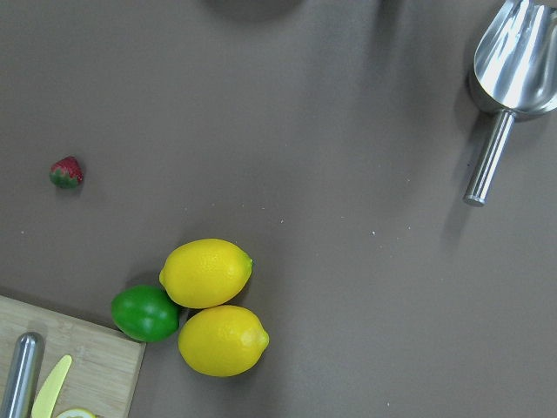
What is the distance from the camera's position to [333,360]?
419 mm

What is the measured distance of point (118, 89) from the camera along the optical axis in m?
0.46

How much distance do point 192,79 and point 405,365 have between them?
38.1 cm

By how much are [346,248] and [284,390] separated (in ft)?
0.53

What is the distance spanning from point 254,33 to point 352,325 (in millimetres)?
334

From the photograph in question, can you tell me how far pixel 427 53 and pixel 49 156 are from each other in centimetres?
43.5

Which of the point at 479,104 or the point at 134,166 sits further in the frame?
the point at 134,166

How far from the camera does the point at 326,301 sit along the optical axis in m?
0.42

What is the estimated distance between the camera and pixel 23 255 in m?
0.45

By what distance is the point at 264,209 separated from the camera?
1.426ft

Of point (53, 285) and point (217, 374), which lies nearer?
point (217, 374)

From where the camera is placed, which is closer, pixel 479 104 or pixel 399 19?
pixel 479 104

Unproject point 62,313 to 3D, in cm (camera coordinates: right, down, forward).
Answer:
(-23.6, 11.5, 43.7)

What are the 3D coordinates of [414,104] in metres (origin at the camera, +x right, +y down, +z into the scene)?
(0.144, -0.110, 0.428)

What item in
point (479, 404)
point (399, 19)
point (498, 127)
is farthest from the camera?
point (399, 19)

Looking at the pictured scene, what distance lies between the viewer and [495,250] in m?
0.41

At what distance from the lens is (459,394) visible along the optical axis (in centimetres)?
40.7

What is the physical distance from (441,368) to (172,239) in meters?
0.31

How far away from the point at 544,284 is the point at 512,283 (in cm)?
3.1

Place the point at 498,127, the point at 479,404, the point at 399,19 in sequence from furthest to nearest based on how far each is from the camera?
the point at 399,19, the point at 479,404, the point at 498,127

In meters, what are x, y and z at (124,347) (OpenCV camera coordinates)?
(-0.161, 0.145, 0.420)

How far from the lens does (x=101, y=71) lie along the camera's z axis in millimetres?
459

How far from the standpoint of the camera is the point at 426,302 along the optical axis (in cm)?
41.5
